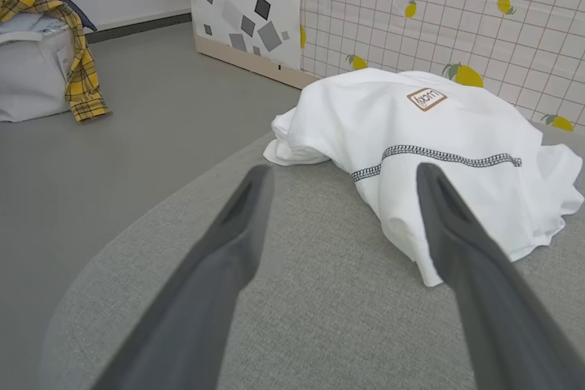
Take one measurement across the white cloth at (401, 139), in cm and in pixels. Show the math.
True size ≈ 22.0 cm
Edge pixels: (324, 78), (535, 246)
Apparent size = √((535 - 324)² + (246 - 78)²) = 270 px
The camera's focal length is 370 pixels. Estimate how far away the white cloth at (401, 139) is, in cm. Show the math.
Depth = focal length × true size / apparent size = 370 × 22.0 / 270 = 30.1 cm
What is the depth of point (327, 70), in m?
1.203
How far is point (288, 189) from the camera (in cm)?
32.9
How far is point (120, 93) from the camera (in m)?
1.248
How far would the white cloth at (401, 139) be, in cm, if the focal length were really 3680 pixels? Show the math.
Depth = focal length × true size / apparent size = 3680 × 22.0 / 270 = 299.9 cm
